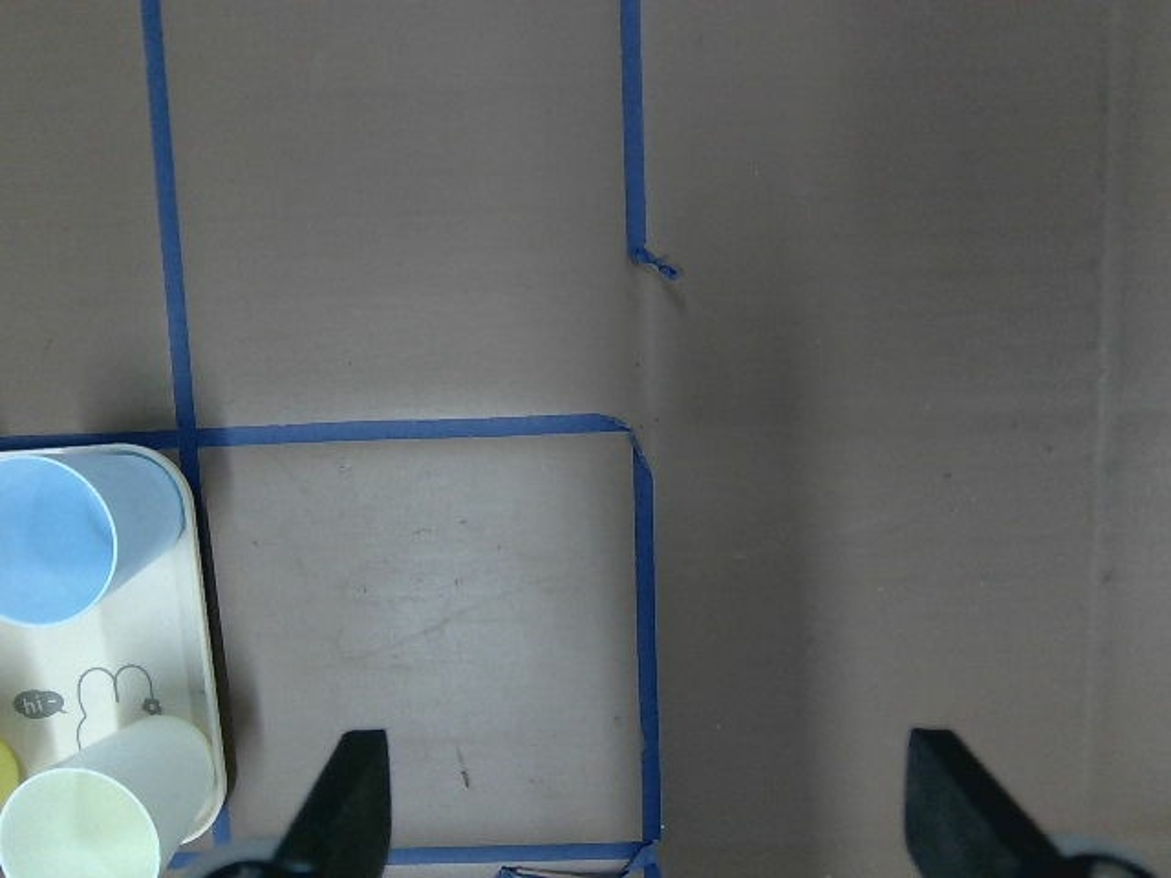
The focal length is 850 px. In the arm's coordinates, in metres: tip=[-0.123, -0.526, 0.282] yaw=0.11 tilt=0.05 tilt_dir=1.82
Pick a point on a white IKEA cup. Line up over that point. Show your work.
White IKEA cup: at (112, 813)
Spot straight below the gripper: (622, 515)
Offset right in the picture: about -0.283 m
Offset up in the picture: about -0.162 m
Picture right, in the arm's axes = (cos(yaw), sin(yaw)) = (cos(0.11), sin(0.11)) = (0.994, 0.110)
Picture up, in the arm's axes = (-sin(yaw), cos(yaw)) = (-0.110, 0.994)
Move = offset right * picture right + offset up * picture up = -0.283 * (0.994, 0.110) + (-0.162) * (-0.110, 0.994) = (-0.263, -0.192) m
New position = tip + move = (-0.123, -0.526) + (-0.263, -0.192) = (-0.386, -0.718) m
Distance to move = sqrt((-0.263)^2 + (-0.192)^2) = 0.326 m
Already lined up (within 0.02 m)? 0.326 >= 0.02, so no
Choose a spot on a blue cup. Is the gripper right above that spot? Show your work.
Blue cup: at (86, 516)
Spot straight below the gripper: (622, 515)
Offset right in the picture: about -0.285 m
Offset up in the picture: about 0.004 m
Picture right, in the arm's axes = (cos(yaw), sin(yaw)) = (cos(0.11), sin(0.11)) = (0.994, 0.110)
Picture up, in the arm's axes = (-sin(yaw), cos(yaw)) = (-0.110, 0.994)
Move = offset right * picture right + offset up * picture up = -0.285 * (0.994, 0.110) + 0.004 * (-0.110, 0.994) = (-0.284, -0.027) m
New position = tip + move = (-0.123, -0.526) + (-0.284, -0.027) = (-0.407, -0.553) m
Distance to move = sqrt((-0.284)^2 + (-0.027)^2) = 0.285 m
Lined up (within 0.02 m)? 0.285 >= 0.02, so no
